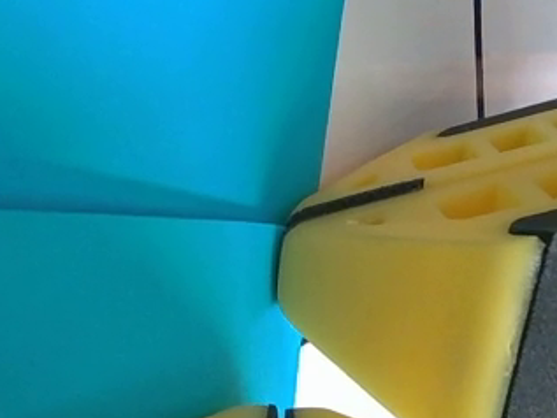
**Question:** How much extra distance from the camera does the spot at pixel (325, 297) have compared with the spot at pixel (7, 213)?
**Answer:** 2.9 cm

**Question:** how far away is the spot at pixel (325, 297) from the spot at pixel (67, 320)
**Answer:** 3.9 cm

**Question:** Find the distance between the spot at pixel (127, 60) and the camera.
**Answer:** 8.7 cm

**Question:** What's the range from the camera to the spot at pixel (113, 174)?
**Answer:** 8.7 cm

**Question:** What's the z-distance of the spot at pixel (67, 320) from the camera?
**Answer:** 8.2 cm

